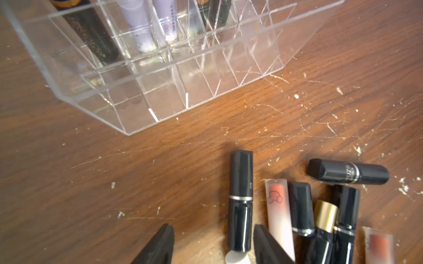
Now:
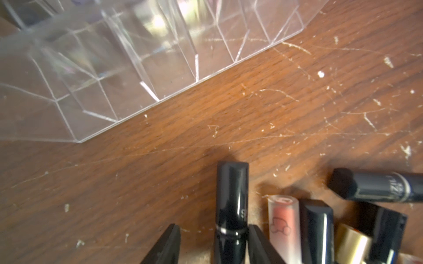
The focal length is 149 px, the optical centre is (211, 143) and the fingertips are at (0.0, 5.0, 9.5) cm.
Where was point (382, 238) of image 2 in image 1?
[346, 206]
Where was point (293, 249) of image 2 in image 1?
[284, 213]
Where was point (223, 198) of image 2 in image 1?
[236, 175]
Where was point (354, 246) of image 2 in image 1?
[328, 214]
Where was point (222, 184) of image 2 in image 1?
[234, 165]
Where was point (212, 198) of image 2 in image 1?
[224, 180]
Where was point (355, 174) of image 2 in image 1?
[323, 161]
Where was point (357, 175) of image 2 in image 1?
[324, 161]
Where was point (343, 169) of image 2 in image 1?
[315, 159]
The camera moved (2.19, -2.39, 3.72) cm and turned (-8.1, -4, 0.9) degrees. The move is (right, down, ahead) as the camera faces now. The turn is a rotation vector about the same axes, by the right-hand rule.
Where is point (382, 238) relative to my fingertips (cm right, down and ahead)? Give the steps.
In image 1: (346, 206)
Lens distortion: small
Without the rotation = (346, 206) rotated by (8.1, 4, -0.9) degrees = (360, 184)
Shift in y = 184 - 238 = -54 px
Pixels from centre = 184 - 143 = 41 px
Depth = (focal length * move down - pixels from centre * move ahead) / shift = (149 * (-2.39) - 41 * 3.72) / (-54) = (-356.11 - 152.52) / (-54) = -508.63 / (-54) = 9.4 cm
Right of the camera ≈ 11.0 cm
Down from the camera ≈ 5.6 cm
Offset = (right, down, depth) - fingertips = (11.0, 5.6, 9.4) - (0.0, 5.0, 9.5) = (11.0, 0.6, -0.1) cm
Between the fingers? no
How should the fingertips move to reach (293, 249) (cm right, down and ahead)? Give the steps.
In image 1: (284, 213)
Lens distortion: small
Without the rotation = (284, 213) rotated by (8.1, 4, -0.9) degrees = (294, 190)
Shift in y = 190 - 249 = -59 px
Pixels from centre = 190 - 143 = 47 px
Depth = (focal length * move down - pixels from centre * move ahead) / shift = (149 * (-2.39) - 47 * 3.72) / (-59) = (-356.11 - 174.84) / (-59) = -530.95 / (-59) = 9.0 cm
Right of the camera ≈ 5.0 cm
Down from the camera ≈ 6.0 cm
Offset = (right, down, depth) - fingertips = (5.0, 6.0, 9.0) - (0.0, 5.0, 9.5) = (5.0, 1.0, -0.5) cm
Between the fingers? maybe
